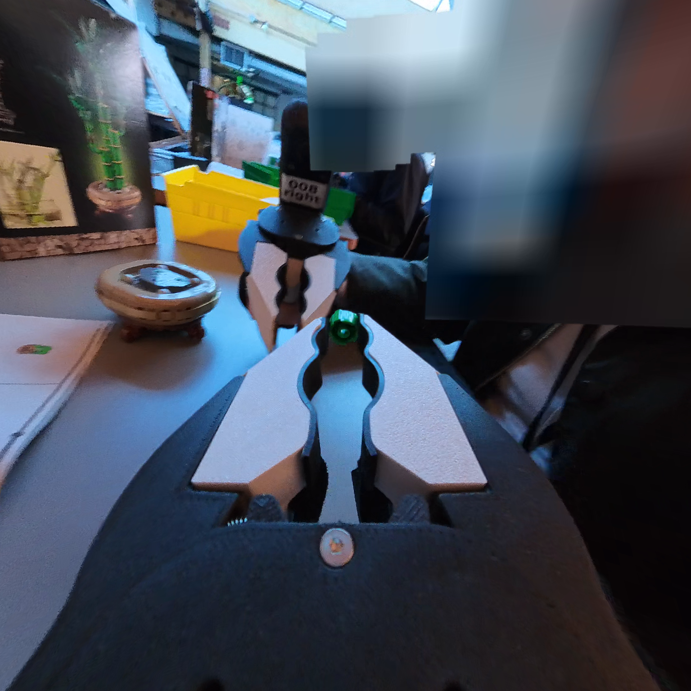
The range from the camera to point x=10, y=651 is 115 mm.
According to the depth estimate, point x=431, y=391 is 88 mm from the camera.
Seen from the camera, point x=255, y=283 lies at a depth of 206 mm.
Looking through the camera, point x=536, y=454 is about 307 mm away.
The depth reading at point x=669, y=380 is 198 mm.
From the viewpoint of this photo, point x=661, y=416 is 195 mm away.
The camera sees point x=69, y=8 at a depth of 296 mm.
